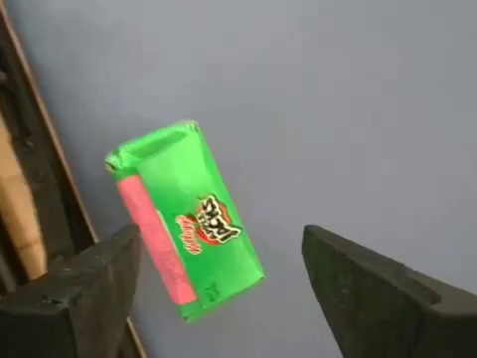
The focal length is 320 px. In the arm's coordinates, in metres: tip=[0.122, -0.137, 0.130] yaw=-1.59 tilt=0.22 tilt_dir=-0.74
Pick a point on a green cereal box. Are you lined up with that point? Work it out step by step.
Green cereal box: at (185, 236)
Going straight down, the gripper lands at: (207, 213)
Gap right in the picture ≈ -0.009 m
Gap up in the picture ≈ -0.009 m
Picture right, in the arm's axes = (cos(yaw), sin(yaw)) = (cos(-1.59), sin(-1.59)) = (-0.019, -1.000)
Picture up, in the arm's axes = (-sin(yaw), cos(yaw)) = (1.000, -0.019)
Move = gap right * picture right + gap up * picture up = -0.009 * (-0.019, -1.000) + (-0.009) * (1.000, -0.019) = (-0.009, 0.009) m
Goal = tip + move = (0.122, -0.137) + (-0.009, 0.009) = (0.113, -0.128) m
Length of the move = sqrt((-0.009)^2 + 0.009^2) = 0.013 m
Lined up (within 0.02 m)? 0.013 < 0.02, so yes
